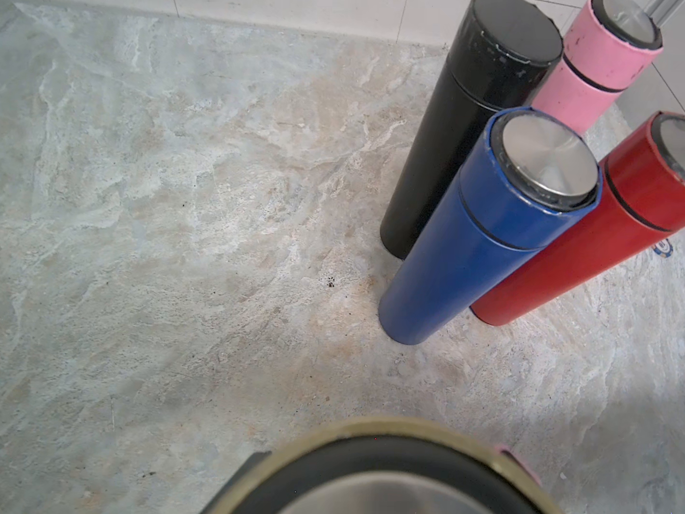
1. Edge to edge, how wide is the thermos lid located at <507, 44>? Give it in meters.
~0.056 meters
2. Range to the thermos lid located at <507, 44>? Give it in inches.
~7.0 inches
